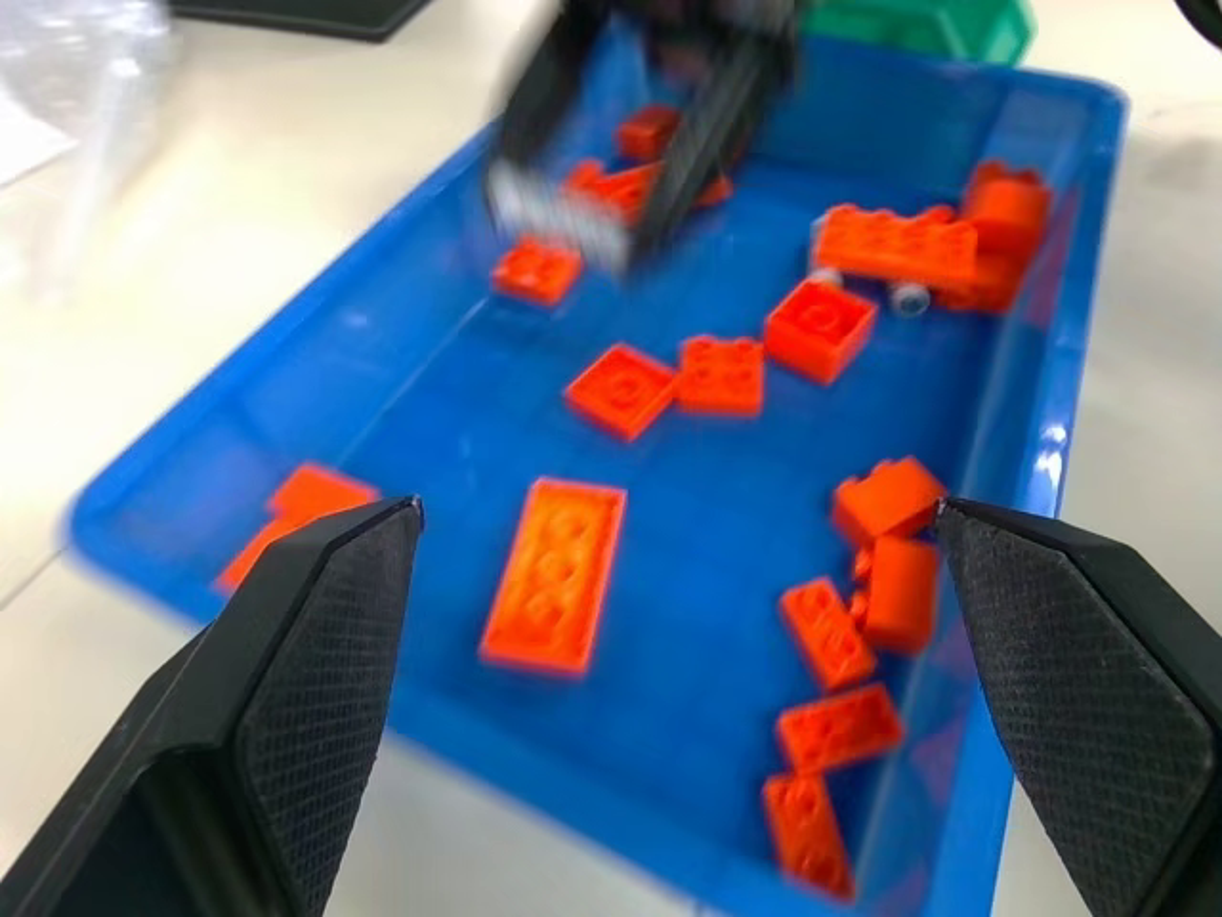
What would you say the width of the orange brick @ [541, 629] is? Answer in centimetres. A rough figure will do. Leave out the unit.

3

